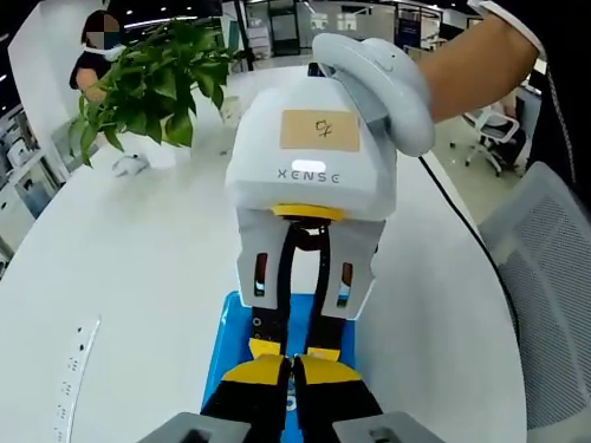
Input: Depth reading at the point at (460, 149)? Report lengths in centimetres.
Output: 195.0
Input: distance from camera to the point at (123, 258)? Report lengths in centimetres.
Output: 34.5
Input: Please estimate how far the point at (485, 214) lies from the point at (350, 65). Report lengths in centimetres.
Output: 178.7
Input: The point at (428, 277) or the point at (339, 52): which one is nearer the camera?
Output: point at (339, 52)
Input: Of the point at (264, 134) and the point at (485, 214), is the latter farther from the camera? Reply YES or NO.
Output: YES
